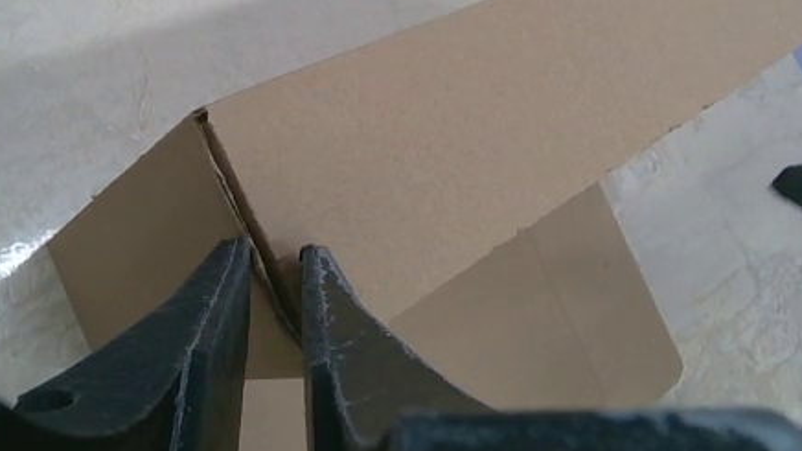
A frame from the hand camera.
> How far should the hand move laterally to line up with the cardboard at <442, 151>?
0.040m to the right
> From the fingertips, how far forward (along the gripper axis) is the cardboard at <442, 151>?
0.033m
